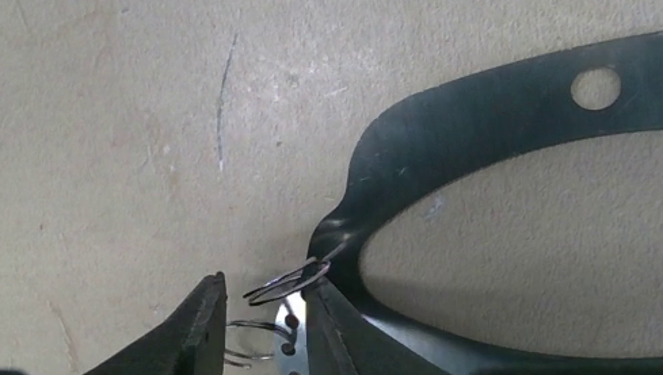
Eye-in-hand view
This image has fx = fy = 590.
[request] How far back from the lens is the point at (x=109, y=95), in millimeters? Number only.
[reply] 160
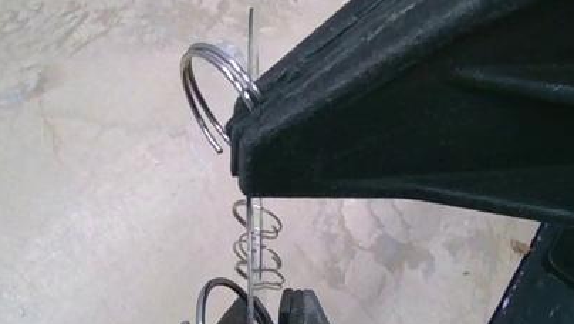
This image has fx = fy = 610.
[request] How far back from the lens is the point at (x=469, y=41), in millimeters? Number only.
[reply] 80
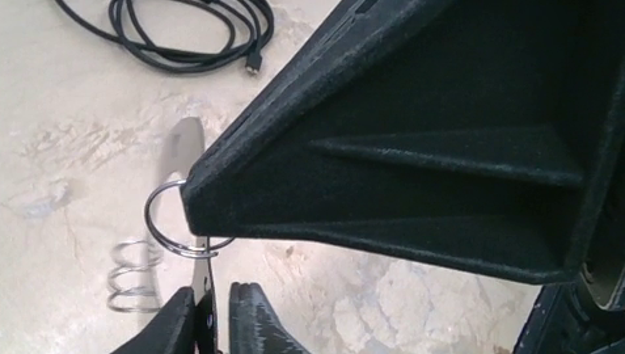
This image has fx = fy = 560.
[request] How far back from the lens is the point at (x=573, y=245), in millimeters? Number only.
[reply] 106
